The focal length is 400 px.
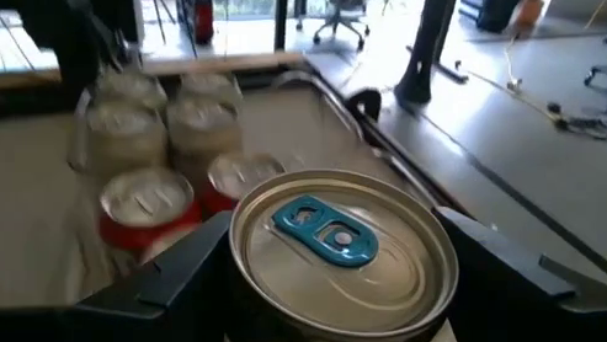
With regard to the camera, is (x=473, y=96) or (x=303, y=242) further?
(x=473, y=96)

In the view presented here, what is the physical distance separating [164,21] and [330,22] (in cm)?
139.4

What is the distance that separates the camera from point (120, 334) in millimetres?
46

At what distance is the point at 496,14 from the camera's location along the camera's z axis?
4186 millimetres

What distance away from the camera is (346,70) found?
120.57 inches

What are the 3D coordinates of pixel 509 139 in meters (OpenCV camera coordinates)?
(1.296, -0.199, 2.535)

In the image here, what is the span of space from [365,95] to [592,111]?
314.8 cm

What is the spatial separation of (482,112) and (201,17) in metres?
2.189

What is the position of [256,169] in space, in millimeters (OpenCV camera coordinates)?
(-34, -1, 288)

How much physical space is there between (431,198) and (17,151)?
19.78 inches

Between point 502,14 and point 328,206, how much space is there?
488.9 cm

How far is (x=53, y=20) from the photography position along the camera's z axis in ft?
1.602

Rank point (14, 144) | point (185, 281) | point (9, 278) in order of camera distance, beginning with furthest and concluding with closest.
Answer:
point (14, 144) → point (9, 278) → point (185, 281)

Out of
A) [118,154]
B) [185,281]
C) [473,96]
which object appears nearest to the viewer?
[185,281]

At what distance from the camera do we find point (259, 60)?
731 millimetres

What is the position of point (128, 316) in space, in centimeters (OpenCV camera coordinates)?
(-2.1, 1.8, 4.8)

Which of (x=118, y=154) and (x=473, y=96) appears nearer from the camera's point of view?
(x=118, y=154)

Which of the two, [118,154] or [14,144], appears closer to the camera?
[118,154]

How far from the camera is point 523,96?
311.5 cm

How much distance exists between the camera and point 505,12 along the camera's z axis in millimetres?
4179

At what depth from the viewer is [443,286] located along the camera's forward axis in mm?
81

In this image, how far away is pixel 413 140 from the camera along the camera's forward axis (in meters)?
2.414

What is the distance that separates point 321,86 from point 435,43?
2.340m
